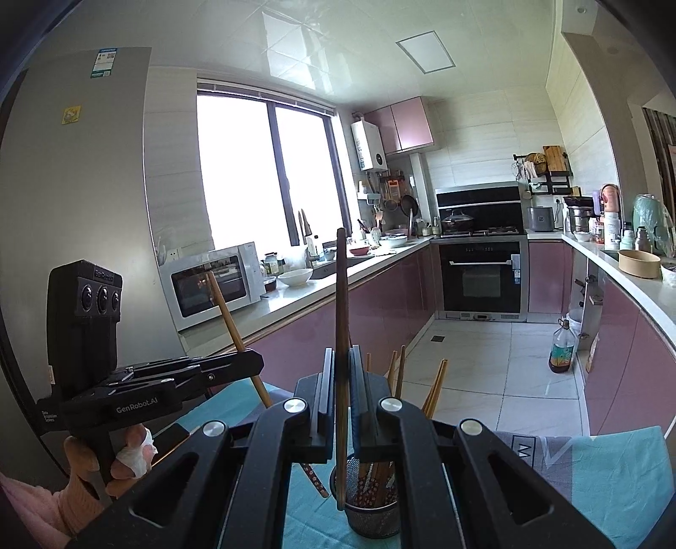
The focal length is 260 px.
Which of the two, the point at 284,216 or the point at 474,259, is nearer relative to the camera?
the point at 284,216

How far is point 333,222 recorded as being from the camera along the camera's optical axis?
7.554ft

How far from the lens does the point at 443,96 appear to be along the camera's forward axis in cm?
193.6

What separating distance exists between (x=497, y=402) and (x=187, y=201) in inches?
78.38

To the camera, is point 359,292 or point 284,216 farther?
point 284,216

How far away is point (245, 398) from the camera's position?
520mm

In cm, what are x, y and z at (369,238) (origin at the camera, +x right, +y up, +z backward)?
(26.0, 46.7, -223.5)

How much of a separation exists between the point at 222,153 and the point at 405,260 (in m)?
1.46

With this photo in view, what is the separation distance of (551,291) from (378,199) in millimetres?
1841

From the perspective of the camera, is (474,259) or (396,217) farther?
(396,217)

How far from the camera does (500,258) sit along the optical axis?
6.096 feet

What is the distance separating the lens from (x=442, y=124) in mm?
2149

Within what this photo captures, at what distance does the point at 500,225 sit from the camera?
6.753 feet

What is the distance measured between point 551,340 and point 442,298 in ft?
3.63

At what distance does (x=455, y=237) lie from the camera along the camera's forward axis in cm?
206.2

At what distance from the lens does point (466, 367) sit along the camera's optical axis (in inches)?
61.40

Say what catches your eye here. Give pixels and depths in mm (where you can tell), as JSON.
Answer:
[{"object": "dark brown chopstick", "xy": [339, 295]}, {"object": "microwave", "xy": [234, 280], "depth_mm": 944}, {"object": "cloth", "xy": [612, 477]}, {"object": "bottle", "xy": [561, 351]}]

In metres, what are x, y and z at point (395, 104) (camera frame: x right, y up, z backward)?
(0.579, 1.941, -2.133)
